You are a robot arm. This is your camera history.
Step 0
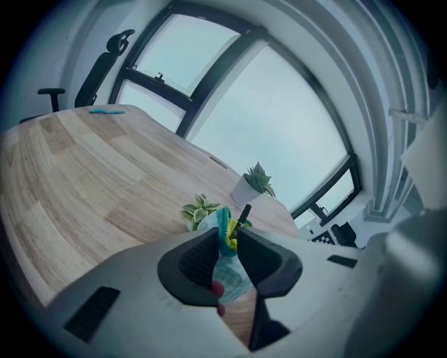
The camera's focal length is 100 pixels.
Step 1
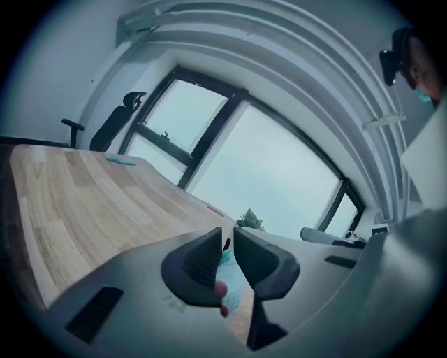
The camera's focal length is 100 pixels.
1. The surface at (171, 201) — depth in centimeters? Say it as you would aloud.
forty-six centimetres
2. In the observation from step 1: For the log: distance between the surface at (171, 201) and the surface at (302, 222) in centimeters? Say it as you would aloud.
one hundred thirty-seven centimetres
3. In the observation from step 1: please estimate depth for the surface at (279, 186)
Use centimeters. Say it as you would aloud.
one hundred two centimetres
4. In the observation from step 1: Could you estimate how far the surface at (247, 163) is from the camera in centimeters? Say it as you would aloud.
one hundred one centimetres
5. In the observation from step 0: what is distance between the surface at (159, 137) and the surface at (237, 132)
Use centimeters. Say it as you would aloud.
sixty-four centimetres
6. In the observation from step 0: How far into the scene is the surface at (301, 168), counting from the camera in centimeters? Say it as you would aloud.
one hundred one centimetres
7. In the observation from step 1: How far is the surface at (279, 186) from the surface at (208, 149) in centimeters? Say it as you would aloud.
seventy-nine centimetres
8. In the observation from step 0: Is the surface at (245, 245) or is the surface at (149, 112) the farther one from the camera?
the surface at (149, 112)
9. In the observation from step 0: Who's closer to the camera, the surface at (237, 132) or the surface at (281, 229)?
the surface at (281, 229)
